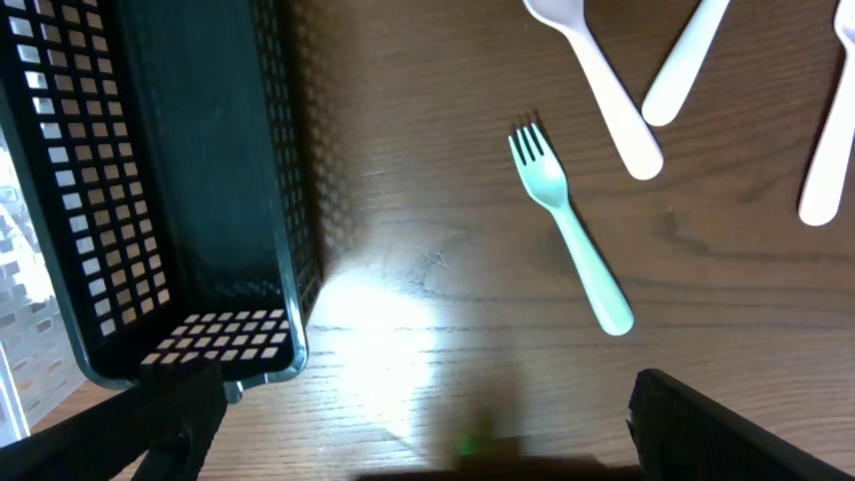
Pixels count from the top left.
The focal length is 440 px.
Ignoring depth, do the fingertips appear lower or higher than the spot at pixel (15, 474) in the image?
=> Higher
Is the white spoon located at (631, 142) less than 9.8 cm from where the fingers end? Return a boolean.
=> False
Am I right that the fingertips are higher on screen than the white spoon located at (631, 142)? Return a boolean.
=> False
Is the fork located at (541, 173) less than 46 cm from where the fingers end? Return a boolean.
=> True
